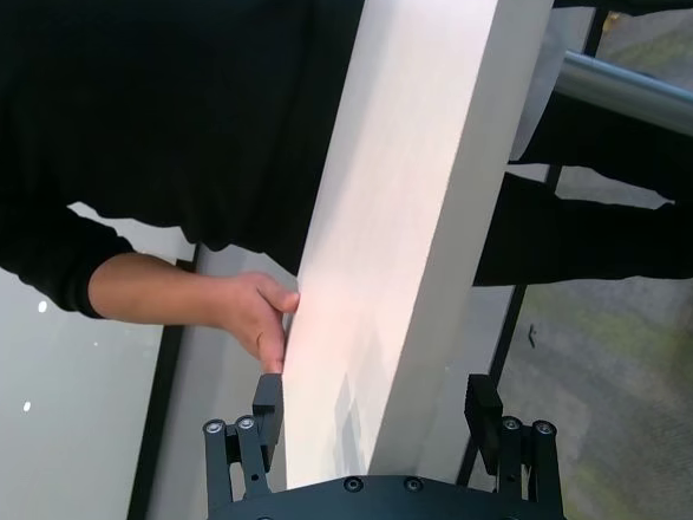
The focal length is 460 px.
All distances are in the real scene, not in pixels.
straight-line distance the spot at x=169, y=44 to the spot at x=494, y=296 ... 124.8 centimetres
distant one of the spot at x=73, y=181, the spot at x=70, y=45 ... the spot at x=73, y=181
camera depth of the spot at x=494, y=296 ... 147.5 centimetres
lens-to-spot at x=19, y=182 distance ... 49.4 centimetres
